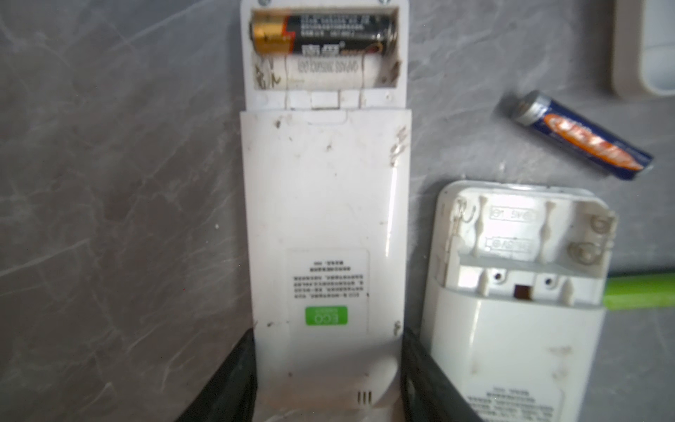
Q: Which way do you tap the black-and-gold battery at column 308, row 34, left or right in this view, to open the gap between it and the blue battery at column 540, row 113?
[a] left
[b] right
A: a
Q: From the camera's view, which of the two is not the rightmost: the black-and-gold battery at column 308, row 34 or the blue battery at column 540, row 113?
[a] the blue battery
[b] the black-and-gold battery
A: b
